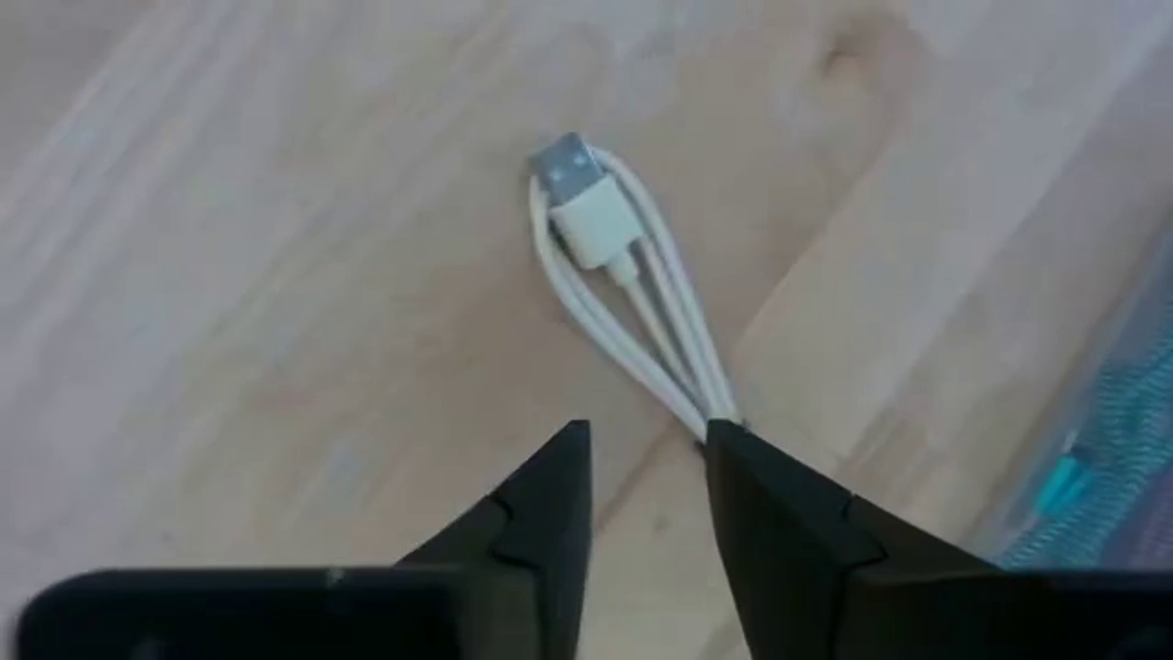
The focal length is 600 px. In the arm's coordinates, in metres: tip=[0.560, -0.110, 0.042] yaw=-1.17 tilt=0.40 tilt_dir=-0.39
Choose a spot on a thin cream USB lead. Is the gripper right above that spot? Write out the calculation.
Thin cream USB lead: at (592, 200)
Where the gripper would land: (591, 405)
Offset right in the image ≈ -0.001 m
Offset up in the image ≈ 0.048 m
Image right, in the arm's axes = (cos(yaw), sin(yaw)) = (cos(-1.17), sin(-1.17)) = (0.390, -0.921)
Image up, in the arm's axes = (-sin(yaw), cos(yaw)) = (0.921, 0.390)
Move = offset right * image right + offset up * image up = -0.001 * (0.390, -0.921) + 0.048 * (0.921, 0.390) = (0.044, 0.020) m
New position = tip + move = (0.560, -0.110) + (0.044, 0.020) = (0.604, -0.090) m
Distance to move = sqrt(0.044^2 + 0.020^2) = 0.048 m
Lined up (within 0.02 m)? 0.048 >= 0.02, so no
